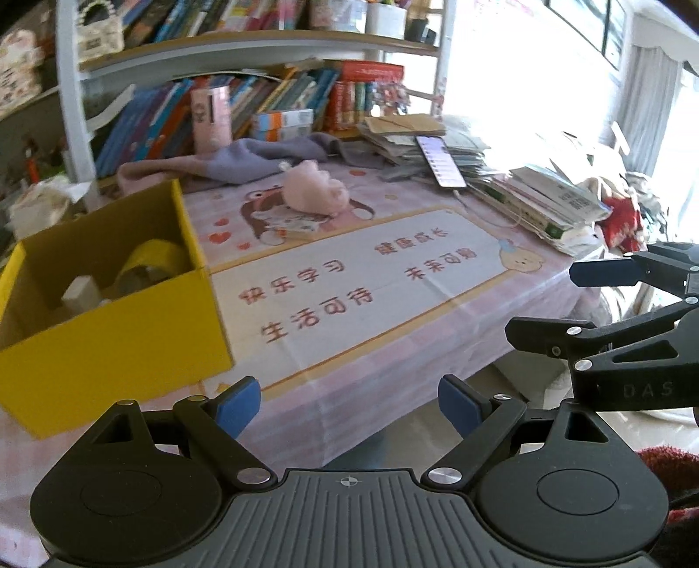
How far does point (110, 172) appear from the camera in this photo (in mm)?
559

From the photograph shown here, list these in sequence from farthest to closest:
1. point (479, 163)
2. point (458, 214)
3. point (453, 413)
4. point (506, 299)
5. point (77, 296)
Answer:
point (479, 163) > point (458, 214) > point (506, 299) > point (77, 296) > point (453, 413)

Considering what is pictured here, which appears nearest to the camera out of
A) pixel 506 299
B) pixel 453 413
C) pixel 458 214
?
pixel 453 413

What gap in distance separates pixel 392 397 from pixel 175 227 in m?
0.341

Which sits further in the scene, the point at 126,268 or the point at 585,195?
the point at 585,195

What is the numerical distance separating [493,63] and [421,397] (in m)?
1.555

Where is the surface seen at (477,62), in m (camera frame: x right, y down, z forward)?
(0.564, -1.078, 1.090)

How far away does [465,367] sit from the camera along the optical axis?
1.313 ft

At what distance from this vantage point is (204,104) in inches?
20.99

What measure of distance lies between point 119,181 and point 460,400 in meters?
0.653

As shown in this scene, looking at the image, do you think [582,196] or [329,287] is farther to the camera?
[582,196]

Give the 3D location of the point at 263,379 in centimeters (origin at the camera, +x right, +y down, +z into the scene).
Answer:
(-8.0, 7.1, 28.4)

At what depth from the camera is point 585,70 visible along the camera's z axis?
1473 mm

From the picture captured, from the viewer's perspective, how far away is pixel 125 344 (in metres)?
0.204

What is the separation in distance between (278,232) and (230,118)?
0.370 m

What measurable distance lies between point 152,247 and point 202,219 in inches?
9.06

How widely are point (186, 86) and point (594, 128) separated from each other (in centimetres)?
293.7

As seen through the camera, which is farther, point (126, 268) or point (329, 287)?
point (329, 287)

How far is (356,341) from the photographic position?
1.074ft

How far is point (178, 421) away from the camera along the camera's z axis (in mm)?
80

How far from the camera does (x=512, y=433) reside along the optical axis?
75mm

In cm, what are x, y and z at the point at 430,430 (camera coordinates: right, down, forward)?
(27.0, 43.9, 103.5)

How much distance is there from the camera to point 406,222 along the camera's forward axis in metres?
0.522
